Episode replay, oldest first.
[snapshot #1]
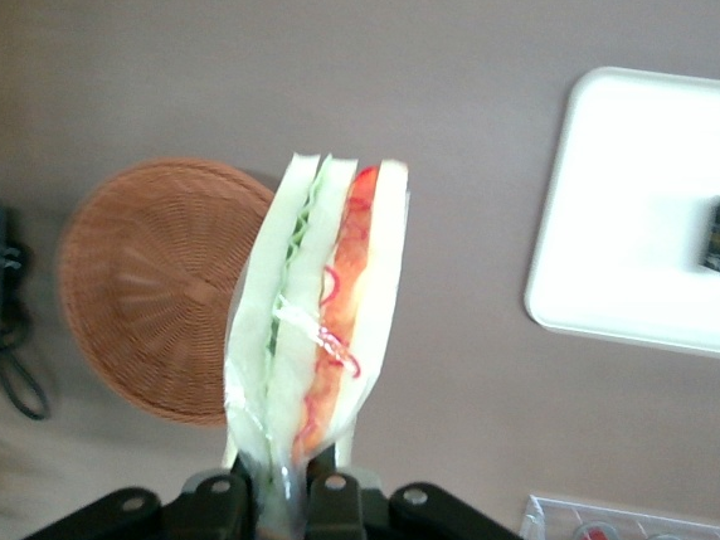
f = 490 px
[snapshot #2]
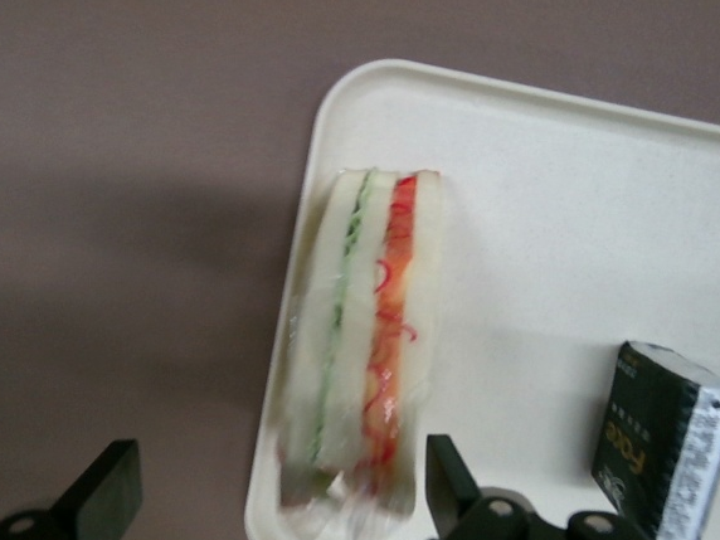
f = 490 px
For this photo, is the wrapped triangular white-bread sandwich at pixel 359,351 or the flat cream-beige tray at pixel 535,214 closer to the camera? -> wrapped triangular white-bread sandwich
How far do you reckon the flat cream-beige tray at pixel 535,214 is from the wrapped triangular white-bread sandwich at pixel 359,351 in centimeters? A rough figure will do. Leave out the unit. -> 12
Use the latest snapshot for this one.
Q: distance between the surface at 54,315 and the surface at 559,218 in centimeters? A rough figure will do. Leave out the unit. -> 27
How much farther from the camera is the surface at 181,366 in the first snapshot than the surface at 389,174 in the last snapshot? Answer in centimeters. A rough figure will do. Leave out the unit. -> 37
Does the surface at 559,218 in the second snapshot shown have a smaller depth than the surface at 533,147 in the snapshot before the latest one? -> yes
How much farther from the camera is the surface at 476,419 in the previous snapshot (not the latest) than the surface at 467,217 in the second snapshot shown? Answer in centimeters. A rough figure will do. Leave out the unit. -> 33
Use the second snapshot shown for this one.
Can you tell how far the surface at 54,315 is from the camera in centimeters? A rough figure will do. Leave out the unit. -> 26
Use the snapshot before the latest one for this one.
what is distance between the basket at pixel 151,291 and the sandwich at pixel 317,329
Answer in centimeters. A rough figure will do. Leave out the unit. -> 48
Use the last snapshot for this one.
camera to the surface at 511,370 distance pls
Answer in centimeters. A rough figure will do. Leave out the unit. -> 25
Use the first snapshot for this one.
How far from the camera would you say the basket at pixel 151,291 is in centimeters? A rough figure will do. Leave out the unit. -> 56
